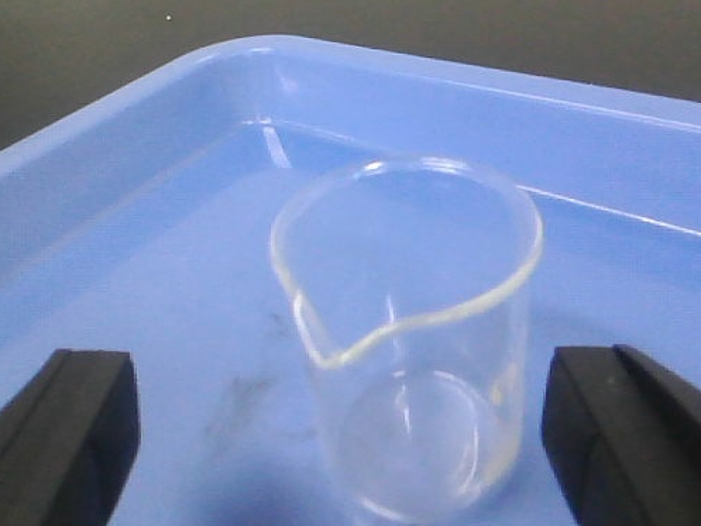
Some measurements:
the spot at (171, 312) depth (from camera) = 20.5 cm.
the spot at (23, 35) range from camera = 41.3 cm.
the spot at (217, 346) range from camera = 19.2 cm.
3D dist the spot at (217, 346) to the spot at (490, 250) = 8.4 cm.
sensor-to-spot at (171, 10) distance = 42.0 cm.
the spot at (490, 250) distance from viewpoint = 20.8 cm.
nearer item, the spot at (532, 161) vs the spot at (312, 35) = The spot at (532, 161).
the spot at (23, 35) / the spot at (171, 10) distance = 8.9 cm.
